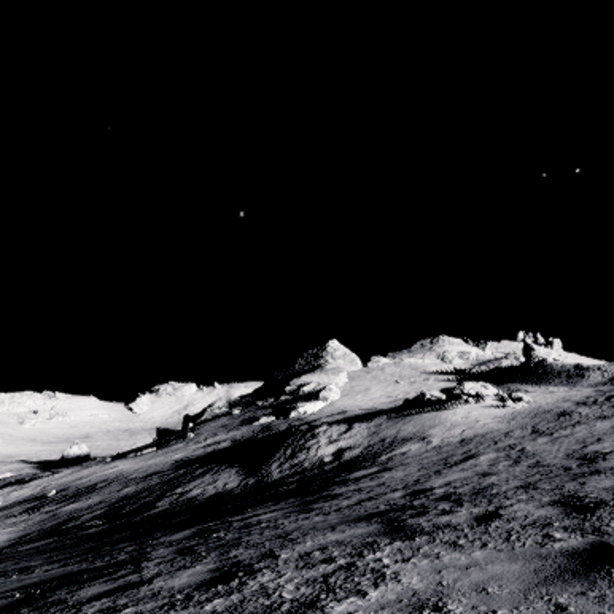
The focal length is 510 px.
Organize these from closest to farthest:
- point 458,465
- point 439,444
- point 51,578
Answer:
point 51,578 → point 458,465 → point 439,444

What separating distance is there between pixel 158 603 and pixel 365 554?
193 centimetres

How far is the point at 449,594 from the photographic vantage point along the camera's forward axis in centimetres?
304

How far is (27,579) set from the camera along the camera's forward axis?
6227mm

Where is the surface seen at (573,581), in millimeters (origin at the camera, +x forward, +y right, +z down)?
(2973, 1716, 1779)

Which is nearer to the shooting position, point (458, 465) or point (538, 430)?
point (458, 465)

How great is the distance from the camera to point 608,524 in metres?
4.50

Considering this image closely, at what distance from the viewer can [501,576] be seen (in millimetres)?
3277

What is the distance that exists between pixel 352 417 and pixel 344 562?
28.0 metres

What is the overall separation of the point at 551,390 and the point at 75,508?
40851 mm

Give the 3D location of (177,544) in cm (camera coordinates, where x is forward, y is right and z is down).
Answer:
(740, -199, 371)

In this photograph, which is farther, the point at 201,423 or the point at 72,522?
the point at 201,423

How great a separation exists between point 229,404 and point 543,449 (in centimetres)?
5956

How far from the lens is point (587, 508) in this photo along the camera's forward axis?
17.7ft

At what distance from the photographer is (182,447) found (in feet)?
147

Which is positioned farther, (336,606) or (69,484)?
(69,484)

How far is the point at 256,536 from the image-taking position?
6834mm

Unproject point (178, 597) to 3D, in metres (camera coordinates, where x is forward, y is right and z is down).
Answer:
(3.87, -1.05, 2.40)

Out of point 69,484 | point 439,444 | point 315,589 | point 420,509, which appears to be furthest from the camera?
point 69,484

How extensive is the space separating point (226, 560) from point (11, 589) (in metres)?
2.68

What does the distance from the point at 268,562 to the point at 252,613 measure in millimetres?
1678

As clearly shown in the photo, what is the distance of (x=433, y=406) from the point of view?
1128 inches

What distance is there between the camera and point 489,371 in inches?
2816
